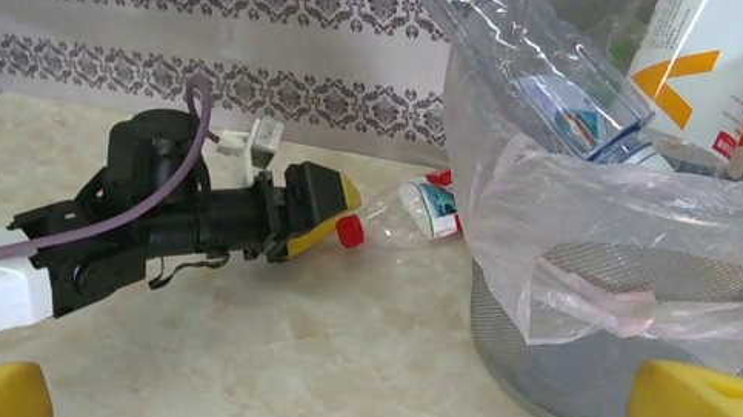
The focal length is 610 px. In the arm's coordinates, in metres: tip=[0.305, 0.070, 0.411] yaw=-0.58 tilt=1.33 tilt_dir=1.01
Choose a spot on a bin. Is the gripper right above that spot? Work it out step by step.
Bin: at (566, 388)
Going straight down, the gripper lands: below the image
Error right in the image ≈ 0.144 m
Error up in the image ≈ 0.184 m
Image right, in the arm's axes = (cos(yaw), sin(yaw)) = (cos(-0.58), sin(-0.58)) = (0.836, -0.548)
Image up, in the arm's axes = (-sin(yaw), cos(yaw)) = (0.548, 0.836)
Move = error right × image right + error up × image up = 0.144 × (0.836, -0.548) + 0.184 × (0.548, 0.836) = (0.221, 0.075) m
Target = tip + move = (0.305, 0.070) + (0.221, 0.075) = (0.526, 0.145) m
Length of the move = √(0.221² + 0.075²) = 0.233 m
Lined up (within 0.02 m)? 0.233 ≥ 0.02, so no
